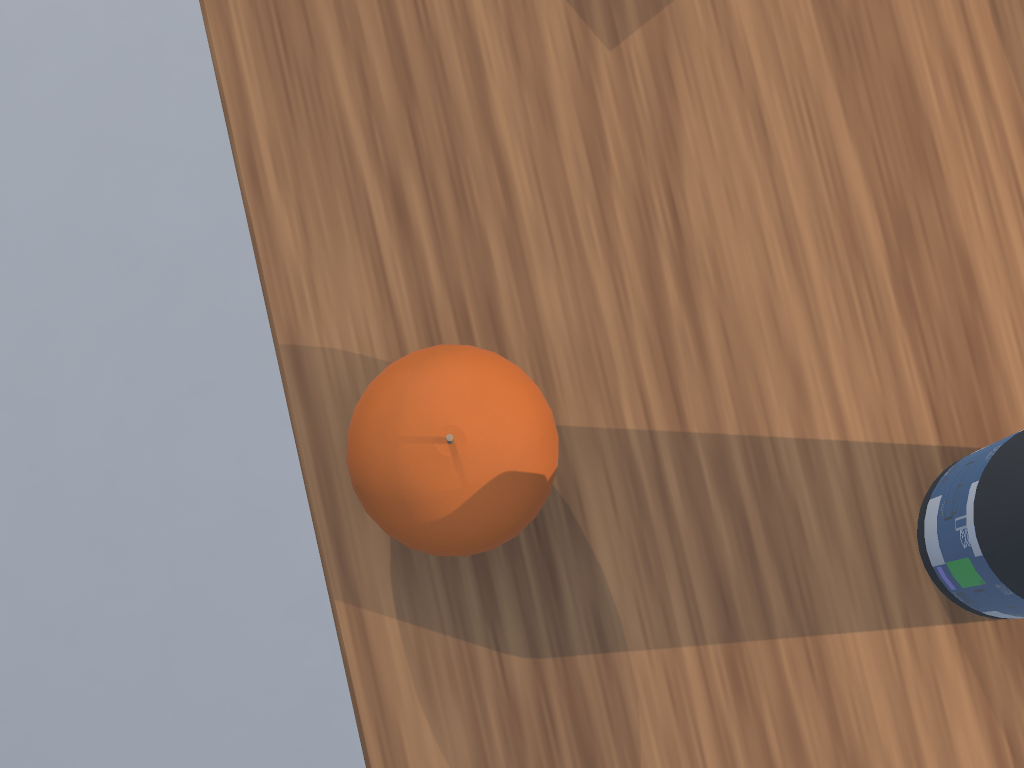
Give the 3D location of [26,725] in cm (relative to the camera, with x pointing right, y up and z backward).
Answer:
(-38.9, -27.3, -174.9)

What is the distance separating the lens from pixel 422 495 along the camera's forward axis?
0.766 m

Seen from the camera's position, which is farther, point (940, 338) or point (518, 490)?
point (940, 338)

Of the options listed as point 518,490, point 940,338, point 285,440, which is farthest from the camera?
point 285,440

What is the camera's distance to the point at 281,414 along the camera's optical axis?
5.846ft

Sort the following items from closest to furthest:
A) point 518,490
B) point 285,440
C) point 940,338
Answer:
point 518,490
point 940,338
point 285,440

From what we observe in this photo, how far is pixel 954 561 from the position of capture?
77.5 centimetres

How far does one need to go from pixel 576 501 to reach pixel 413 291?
102 mm

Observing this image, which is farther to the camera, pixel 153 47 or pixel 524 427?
pixel 153 47

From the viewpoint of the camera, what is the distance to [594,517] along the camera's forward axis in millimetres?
832

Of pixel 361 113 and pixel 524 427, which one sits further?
pixel 361 113

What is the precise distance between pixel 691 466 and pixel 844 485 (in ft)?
0.193

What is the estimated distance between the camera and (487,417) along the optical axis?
0.767 metres

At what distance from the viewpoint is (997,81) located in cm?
85.4

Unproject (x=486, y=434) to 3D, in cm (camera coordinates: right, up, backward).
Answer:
(-0.9, -1.8, -76.6)

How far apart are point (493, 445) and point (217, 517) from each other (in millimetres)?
1036

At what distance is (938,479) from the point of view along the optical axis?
2.706 ft

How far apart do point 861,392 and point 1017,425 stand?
6.1 cm

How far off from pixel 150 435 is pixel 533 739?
1.009m

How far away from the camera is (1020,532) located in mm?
701

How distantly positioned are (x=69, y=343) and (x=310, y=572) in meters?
0.273

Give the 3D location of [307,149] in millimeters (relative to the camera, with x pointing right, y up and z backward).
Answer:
(-80, 91, -850)

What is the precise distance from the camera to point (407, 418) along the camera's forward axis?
76.7 centimetres
